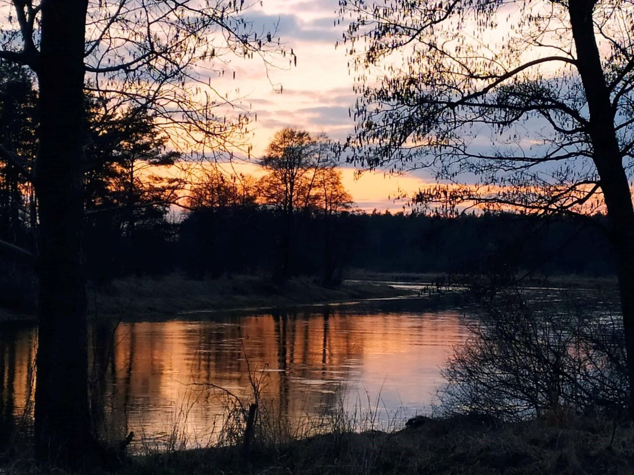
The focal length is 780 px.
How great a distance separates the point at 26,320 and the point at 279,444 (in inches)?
1134

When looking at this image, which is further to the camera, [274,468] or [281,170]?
[281,170]

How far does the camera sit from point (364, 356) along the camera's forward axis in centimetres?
2420

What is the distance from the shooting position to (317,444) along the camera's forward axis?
7.12 meters

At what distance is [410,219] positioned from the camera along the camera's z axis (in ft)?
30.5

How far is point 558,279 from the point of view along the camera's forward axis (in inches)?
508

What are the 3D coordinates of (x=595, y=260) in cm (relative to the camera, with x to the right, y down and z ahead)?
(371, 30, 1036)

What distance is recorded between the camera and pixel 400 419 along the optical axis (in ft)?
45.5

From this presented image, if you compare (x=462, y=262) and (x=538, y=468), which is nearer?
(x=538, y=468)

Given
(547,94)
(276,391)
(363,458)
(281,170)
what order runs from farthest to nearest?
(281,170) → (276,391) → (547,94) → (363,458)

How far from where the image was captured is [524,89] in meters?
8.17

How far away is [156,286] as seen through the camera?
44.1 m

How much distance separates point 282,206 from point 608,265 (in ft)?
153

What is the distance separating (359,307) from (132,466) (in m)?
41.5

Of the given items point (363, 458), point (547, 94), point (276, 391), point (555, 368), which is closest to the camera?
point (363, 458)

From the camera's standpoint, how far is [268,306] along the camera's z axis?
1909 inches

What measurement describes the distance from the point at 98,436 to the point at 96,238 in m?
32.4

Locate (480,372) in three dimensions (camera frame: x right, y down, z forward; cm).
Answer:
(288, 238, 1366)

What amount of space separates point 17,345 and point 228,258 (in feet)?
98.8

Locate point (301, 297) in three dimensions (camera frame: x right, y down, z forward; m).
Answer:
(-1.03, 4.11, 53.09)

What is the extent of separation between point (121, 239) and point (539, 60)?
38.4 meters

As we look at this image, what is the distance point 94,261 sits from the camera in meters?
36.7

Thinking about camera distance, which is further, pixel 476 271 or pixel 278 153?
pixel 278 153
